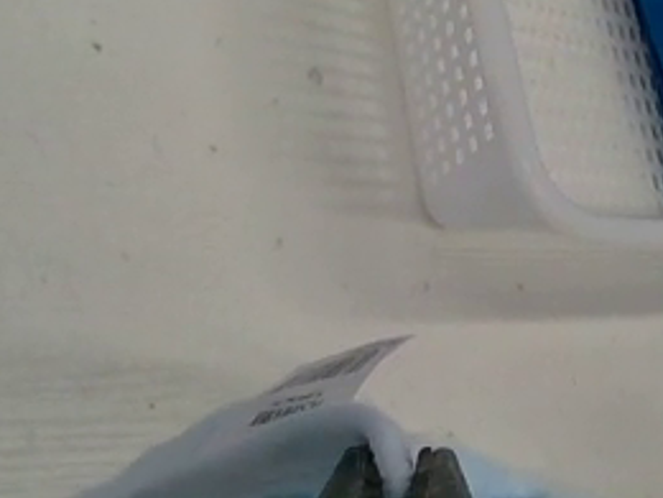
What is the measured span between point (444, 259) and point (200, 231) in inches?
4.79

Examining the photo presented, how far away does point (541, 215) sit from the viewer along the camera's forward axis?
0.357 m

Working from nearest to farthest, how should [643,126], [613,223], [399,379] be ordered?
[613,223]
[399,379]
[643,126]

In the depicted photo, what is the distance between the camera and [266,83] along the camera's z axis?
0.435m

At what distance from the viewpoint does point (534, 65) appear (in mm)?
527

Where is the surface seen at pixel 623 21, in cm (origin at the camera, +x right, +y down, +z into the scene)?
(17.4, -13.5, 58.1)

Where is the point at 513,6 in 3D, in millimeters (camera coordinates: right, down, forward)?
(98, -130, 532)

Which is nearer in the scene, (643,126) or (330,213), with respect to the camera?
(330,213)

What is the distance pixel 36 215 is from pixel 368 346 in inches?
5.46

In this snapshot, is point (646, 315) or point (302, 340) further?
point (646, 315)

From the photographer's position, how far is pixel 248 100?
42.7 centimetres

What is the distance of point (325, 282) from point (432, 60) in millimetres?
107

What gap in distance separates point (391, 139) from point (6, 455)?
22.0 cm

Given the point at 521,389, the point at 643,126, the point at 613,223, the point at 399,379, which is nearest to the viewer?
the point at 613,223

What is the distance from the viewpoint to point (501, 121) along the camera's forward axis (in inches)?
14.25

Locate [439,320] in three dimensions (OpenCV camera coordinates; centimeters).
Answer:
(5.0, 3.2, 44.8)

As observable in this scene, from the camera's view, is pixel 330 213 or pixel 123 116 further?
pixel 330 213

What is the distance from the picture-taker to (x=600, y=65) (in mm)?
557

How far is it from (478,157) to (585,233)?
5.6 centimetres

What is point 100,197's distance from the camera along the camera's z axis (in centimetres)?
38.0

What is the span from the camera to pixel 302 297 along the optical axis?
0.413m

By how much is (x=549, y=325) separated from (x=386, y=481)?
37.4 cm

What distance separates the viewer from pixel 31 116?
1.229 ft
